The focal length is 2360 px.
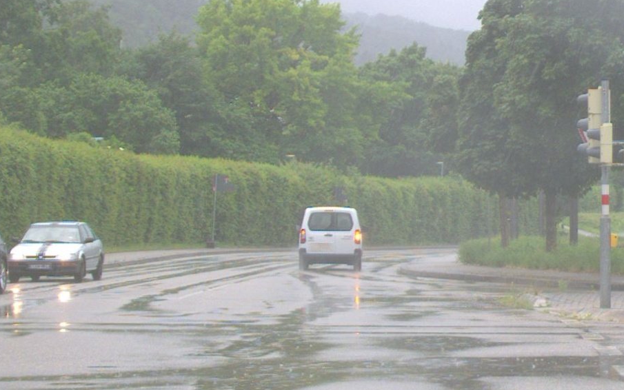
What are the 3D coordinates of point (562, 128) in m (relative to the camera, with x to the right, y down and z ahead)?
(5.73, -1.51, 53.95)

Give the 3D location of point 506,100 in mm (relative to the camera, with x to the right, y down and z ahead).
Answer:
(5240, -2537, 63546)

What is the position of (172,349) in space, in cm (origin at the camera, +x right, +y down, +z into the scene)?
(-145, 159, 2457)

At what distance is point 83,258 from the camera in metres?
53.7

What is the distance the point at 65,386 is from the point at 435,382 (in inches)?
120

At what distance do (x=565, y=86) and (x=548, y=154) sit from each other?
10090 mm

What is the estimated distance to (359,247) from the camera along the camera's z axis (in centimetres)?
6657

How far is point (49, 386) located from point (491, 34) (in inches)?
1828

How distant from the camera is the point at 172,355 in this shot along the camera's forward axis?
23.2 m

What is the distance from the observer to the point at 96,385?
1964 cm

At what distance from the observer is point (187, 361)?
22.2 metres

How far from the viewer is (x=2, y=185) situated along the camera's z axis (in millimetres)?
69808

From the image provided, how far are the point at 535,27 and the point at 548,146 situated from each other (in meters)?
10.3

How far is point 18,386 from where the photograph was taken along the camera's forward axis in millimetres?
18877

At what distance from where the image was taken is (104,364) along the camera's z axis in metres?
22.4

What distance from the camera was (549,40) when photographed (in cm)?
5272

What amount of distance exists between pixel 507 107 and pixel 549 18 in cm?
1080
